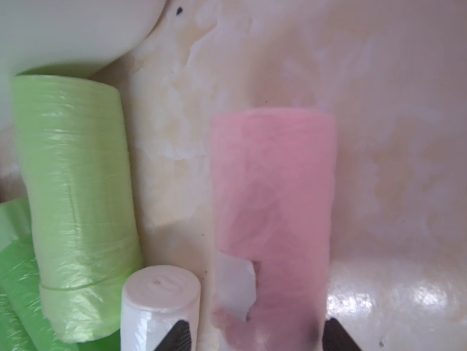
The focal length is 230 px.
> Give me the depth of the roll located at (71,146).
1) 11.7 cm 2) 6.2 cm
1
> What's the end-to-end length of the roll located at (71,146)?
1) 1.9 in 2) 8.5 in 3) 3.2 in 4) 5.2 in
4
